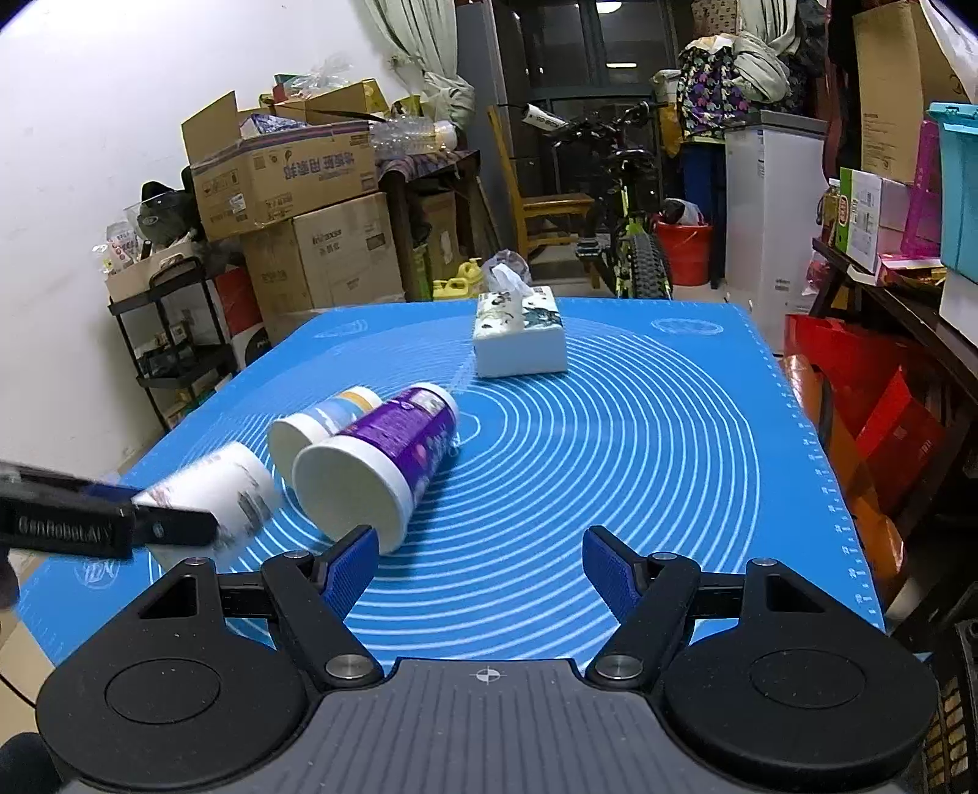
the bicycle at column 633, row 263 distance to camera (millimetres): 777
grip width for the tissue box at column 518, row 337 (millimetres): 88
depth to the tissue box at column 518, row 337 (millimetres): 435
